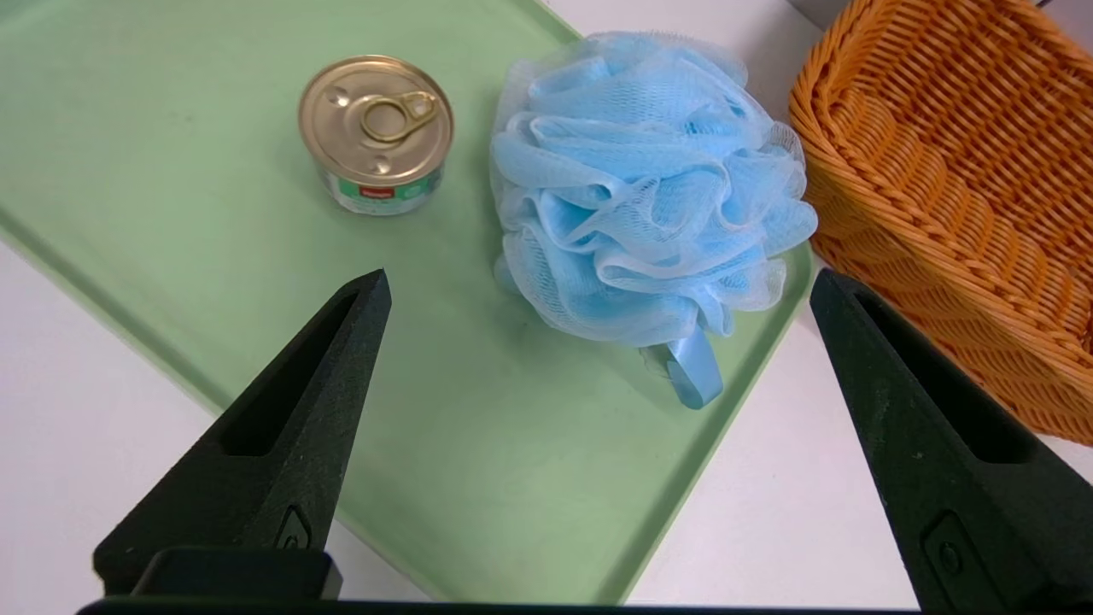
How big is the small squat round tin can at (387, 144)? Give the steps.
Actual size: about 7.0 cm
Endpoints: (346, 58), (416, 206)
Size in the image = sqrt((416 - 346)^2 + (206 - 58)^2) = 164 px
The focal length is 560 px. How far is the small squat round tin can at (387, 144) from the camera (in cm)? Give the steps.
Depth = focal length * actual size / size in the image = 560 * 7.0 / 164 = 23.9 cm
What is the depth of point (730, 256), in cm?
19.5
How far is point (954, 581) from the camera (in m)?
0.073
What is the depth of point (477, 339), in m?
0.260
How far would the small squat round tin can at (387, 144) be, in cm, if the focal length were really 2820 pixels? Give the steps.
Depth = focal length * actual size / size in the image = 2820 * 7.0 / 164 = 120.4 cm
